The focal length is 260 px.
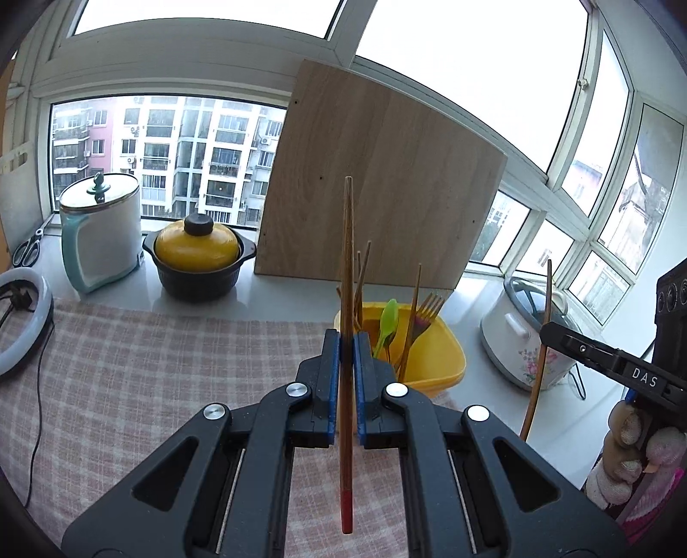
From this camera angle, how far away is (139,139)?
1.252 feet

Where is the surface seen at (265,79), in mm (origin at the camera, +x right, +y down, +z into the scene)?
(-135, -328, 352)

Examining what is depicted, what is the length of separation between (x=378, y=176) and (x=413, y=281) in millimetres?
291

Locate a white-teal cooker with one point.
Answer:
(101,232)

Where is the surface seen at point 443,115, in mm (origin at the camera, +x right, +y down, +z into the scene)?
(207, -325, 456)

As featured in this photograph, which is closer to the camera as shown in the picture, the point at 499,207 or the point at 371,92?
the point at 371,92

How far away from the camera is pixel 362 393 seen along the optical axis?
79mm

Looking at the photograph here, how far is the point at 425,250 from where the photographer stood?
2.018 feet

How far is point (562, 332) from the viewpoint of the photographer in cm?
14.1

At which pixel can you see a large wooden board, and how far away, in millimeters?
(382, 185), 497 millimeters

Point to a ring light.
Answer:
[22,318]

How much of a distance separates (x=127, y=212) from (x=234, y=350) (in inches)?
11.42

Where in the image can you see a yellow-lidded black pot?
(198, 262)

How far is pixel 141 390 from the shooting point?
0.230 metres

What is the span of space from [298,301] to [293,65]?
430 mm

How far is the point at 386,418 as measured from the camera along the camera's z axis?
6.9 centimetres

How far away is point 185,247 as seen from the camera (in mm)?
346

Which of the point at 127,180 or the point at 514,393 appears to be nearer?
the point at 127,180

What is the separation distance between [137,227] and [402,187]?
52.3 cm

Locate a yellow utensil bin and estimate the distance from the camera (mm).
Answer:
(434, 365), 307 mm

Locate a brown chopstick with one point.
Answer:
(347,266)

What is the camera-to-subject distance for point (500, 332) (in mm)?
467

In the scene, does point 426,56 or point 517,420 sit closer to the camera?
point 517,420
